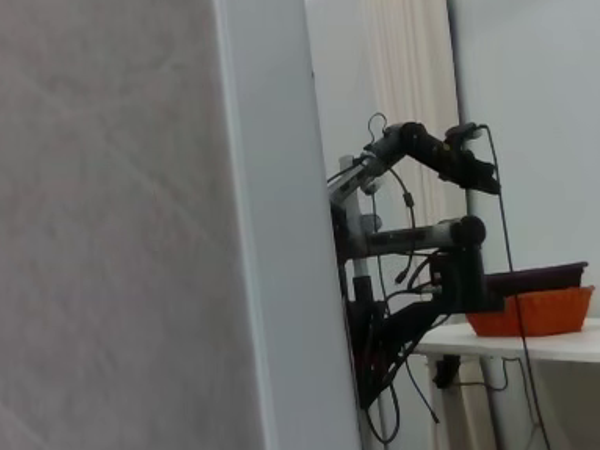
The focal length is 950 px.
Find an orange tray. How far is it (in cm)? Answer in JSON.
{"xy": [550, 312], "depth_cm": 216.9}
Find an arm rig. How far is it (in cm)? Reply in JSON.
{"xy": [383, 336], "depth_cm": 186.9}
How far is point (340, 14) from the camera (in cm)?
354.6
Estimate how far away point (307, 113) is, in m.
0.589
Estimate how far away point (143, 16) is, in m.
0.580
